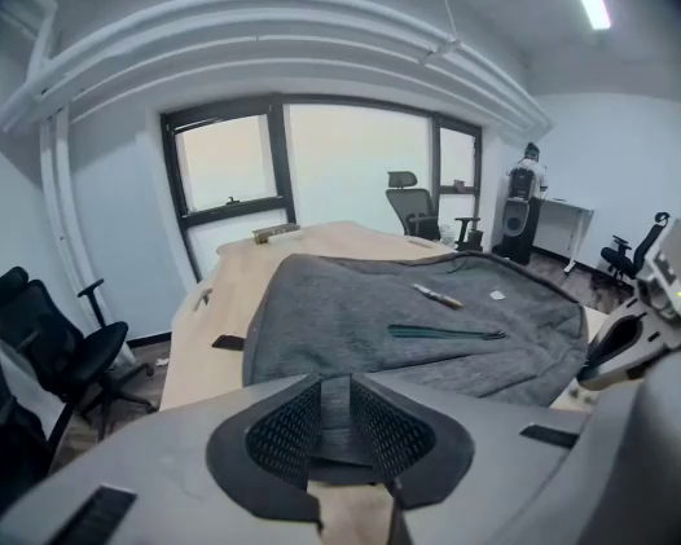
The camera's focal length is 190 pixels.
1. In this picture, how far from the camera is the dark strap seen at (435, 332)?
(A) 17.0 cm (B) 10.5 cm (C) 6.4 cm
A
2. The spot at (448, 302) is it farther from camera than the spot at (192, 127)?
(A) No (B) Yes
A
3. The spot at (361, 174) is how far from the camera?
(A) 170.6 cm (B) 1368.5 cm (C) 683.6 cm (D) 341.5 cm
A
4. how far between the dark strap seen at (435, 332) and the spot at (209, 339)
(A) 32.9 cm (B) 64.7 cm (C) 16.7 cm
A
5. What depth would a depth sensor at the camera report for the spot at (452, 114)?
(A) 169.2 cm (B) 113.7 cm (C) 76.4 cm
A
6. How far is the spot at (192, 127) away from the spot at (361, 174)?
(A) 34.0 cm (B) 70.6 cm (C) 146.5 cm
C
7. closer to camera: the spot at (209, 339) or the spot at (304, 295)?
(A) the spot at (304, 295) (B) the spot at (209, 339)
A
